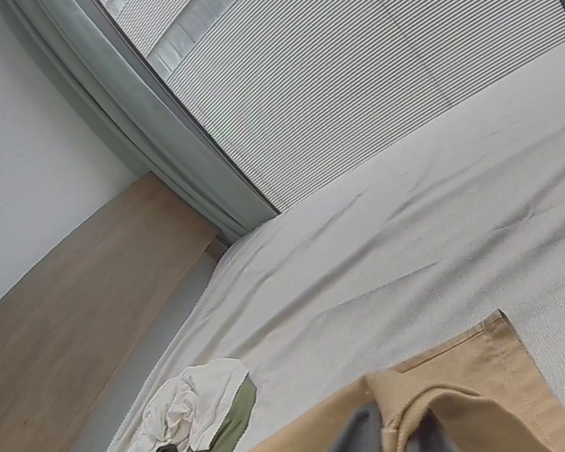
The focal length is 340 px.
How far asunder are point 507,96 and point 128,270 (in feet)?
4.171

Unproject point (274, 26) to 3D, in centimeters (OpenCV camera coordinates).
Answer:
(-5.7, -67.8, 110.8)

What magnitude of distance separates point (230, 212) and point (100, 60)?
77.5 cm

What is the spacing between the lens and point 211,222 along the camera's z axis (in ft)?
5.005

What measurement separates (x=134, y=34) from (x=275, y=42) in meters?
0.632

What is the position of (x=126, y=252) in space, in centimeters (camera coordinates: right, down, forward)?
(-55.9, 9.3, 123.3)

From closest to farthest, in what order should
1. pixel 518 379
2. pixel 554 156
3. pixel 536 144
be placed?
pixel 518 379 < pixel 554 156 < pixel 536 144

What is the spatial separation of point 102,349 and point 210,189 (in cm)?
69.5

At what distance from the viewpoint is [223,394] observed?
564 mm

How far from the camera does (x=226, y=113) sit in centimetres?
134.3

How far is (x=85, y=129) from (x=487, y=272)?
160.2 centimetres

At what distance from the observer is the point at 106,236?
1.212 metres

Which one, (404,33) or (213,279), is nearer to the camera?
(404,33)

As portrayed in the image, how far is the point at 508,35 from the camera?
2.737 feet

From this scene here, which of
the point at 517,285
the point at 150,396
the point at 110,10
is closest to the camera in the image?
the point at 517,285

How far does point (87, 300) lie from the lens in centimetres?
106.1

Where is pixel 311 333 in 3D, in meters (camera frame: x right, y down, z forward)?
(0.042, 0.173, 0.549)

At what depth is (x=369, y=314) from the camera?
18.34 inches

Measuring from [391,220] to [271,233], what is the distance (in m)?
0.638

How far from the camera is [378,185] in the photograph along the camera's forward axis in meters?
0.831

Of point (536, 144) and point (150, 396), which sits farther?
point (150, 396)

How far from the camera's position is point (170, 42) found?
1.282 metres

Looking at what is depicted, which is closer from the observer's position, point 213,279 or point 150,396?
point 150,396
